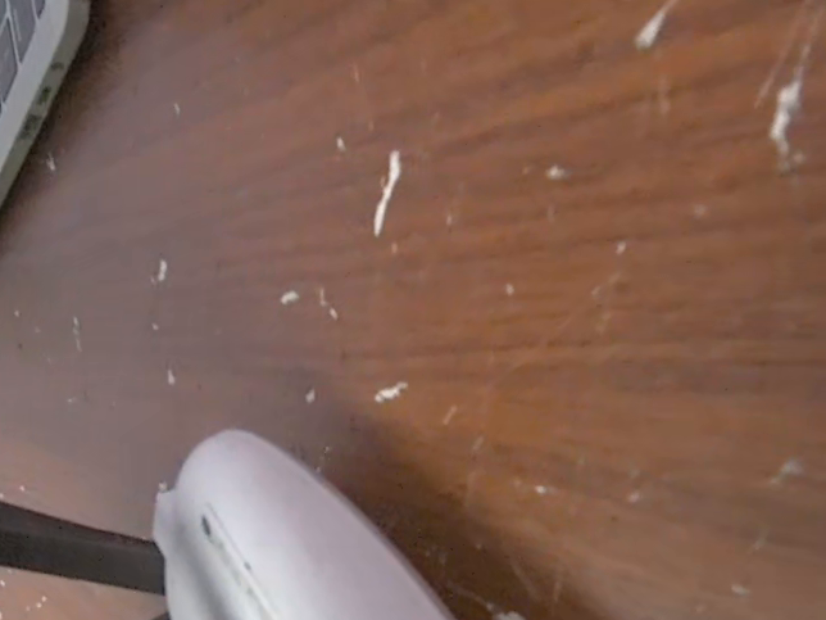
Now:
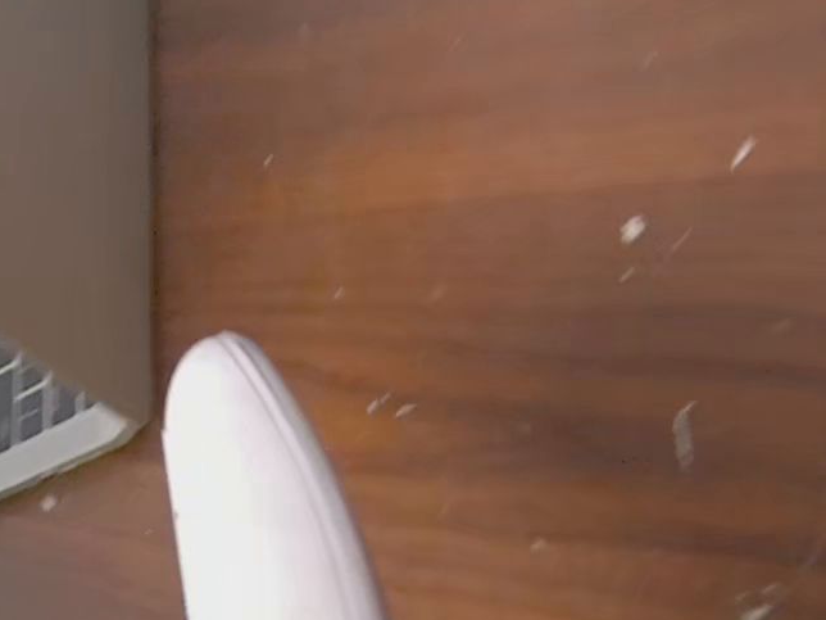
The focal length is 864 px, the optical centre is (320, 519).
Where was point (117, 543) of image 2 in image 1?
[108, 174]
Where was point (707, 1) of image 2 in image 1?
out of view
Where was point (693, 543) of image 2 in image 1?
out of view
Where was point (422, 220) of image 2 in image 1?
out of view
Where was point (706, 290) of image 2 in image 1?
out of view
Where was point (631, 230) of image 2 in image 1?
out of view
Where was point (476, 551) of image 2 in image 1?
out of view
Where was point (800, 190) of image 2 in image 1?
out of view
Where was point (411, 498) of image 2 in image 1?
out of view
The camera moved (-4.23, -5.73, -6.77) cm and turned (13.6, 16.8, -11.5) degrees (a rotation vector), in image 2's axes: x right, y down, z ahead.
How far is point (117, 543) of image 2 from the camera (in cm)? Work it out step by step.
Same point in image 1: (108, 174)
Lens distortion: small, but non-square pixels can throw off triangulation
Depth by eye ≈ 29.4 cm
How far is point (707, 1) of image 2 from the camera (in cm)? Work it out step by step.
Same point in image 1: out of view, so can't triangulate
Depth by eye ≈ 20.6 cm
